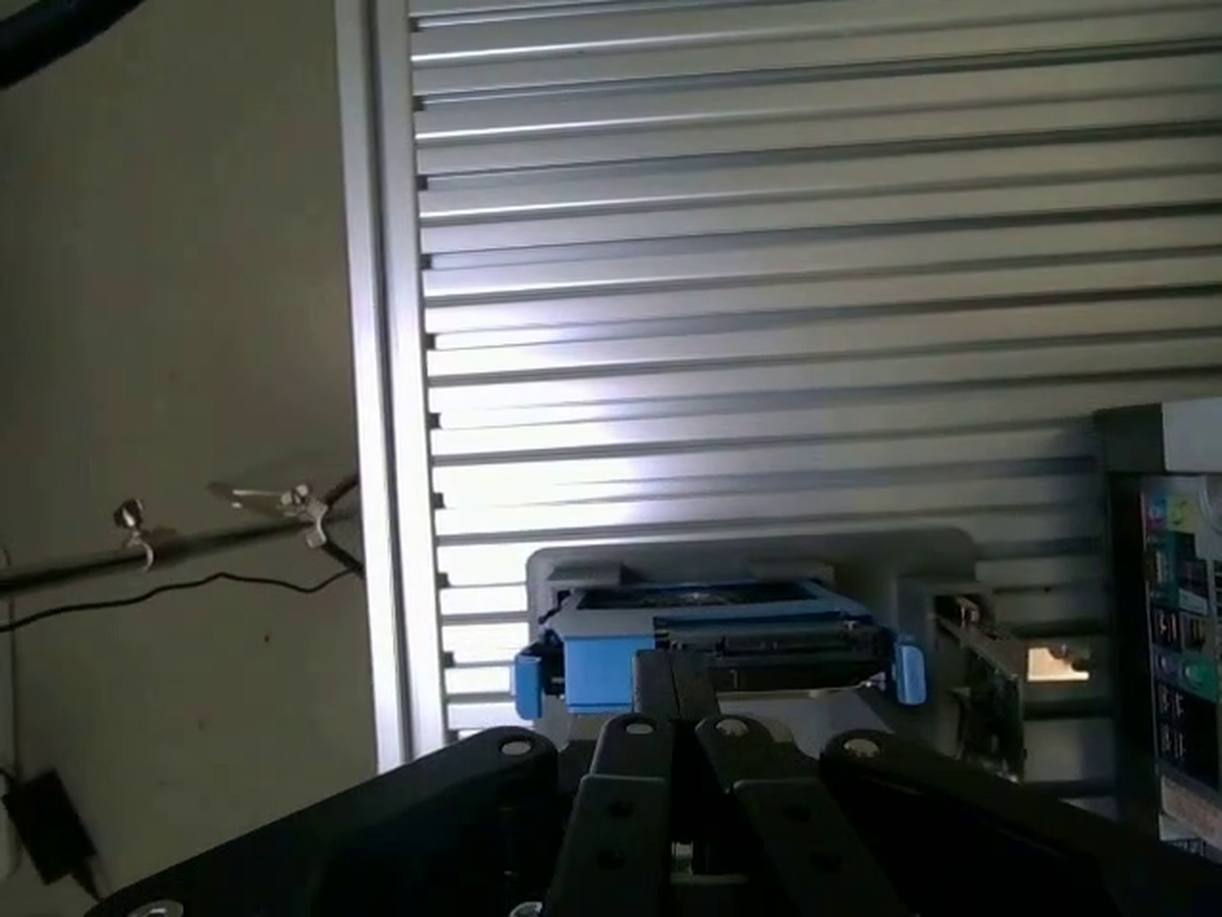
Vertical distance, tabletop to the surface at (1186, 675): 38 mm.
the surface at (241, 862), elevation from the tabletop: 298 mm.
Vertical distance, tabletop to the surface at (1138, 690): 16 mm.
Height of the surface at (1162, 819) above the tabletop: 17 mm.
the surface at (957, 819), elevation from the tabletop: 280 mm.
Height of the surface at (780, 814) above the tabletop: 289 mm.
